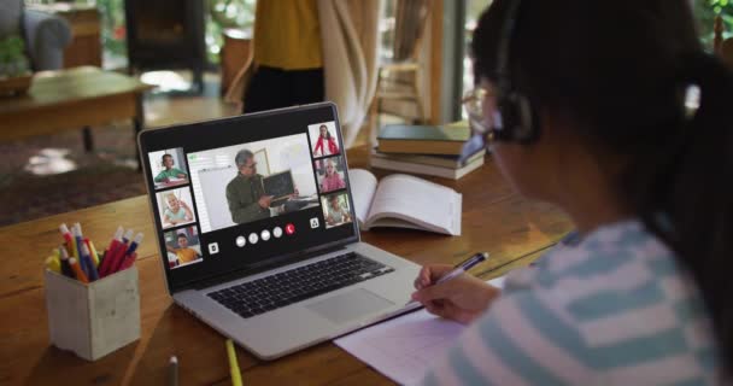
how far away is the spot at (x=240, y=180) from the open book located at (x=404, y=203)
0.31 metres
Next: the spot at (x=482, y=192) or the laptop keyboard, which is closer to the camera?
the laptop keyboard
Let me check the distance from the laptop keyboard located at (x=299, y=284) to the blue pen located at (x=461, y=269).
0.21 metres
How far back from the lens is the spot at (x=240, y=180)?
1.68 metres
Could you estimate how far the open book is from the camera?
1.89 metres
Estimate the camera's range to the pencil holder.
1.47 metres
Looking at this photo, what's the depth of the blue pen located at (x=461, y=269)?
1.60 metres
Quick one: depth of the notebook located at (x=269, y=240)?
1.71 metres
